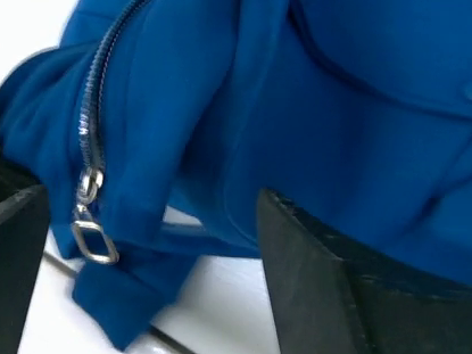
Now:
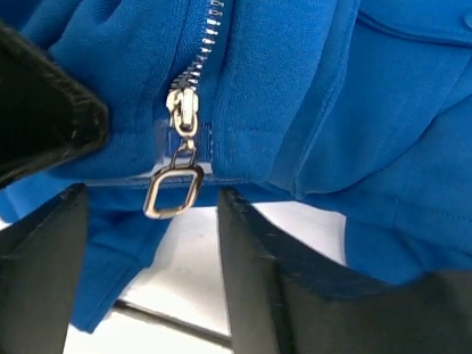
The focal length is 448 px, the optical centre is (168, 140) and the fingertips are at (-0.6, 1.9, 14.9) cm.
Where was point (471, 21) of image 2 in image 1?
[470, 91]
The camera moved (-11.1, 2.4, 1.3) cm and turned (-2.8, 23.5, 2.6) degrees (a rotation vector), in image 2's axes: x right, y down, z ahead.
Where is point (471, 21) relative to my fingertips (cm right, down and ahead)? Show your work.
Match in image 1: (470, 91)
Lens distortion: small
Corrected for the turn = (470, 91) rotated by (2.8, -23.5, -2.6) degrees = (250, 70)
Shift in x = 250 - 471 = -221 px
Pixels from centre = 250 - 168 = 82 px
Depth = (focal length × move right - pixels from centre × move ahead) / shift = (448 × (-11.1) - 82 × 1.3) / (-221) = (-4972.8 - 106.6) / (-221) = -5079.4 / (-221) = 23.0 cm
Right of the camera ≈ 15.8 cm
Down from the camera ≈ -6.2 cm
From the fingertips = (right, down, depth) - fingertips = (15.8, -6.2, 23.0) - (-0.6, 1.9, 14.9) = (16.4, -8.1, 8.1) cm
Between the fingers? no
